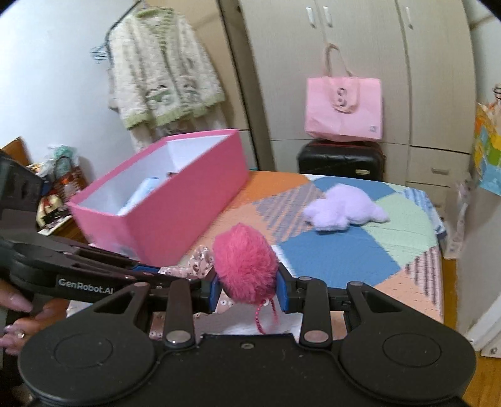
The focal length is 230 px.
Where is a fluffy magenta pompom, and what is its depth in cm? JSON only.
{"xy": [244, 260], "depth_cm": 12.1}
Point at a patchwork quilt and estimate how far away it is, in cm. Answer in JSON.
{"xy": [344, 260], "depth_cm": 25.7}
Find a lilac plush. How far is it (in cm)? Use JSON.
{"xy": [341, 208], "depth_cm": 28.7}
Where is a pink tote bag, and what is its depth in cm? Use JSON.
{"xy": [344, 108], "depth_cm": 78.6}
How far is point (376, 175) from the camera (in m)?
0.781
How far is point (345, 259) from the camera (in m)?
0.258
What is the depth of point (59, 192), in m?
1.016
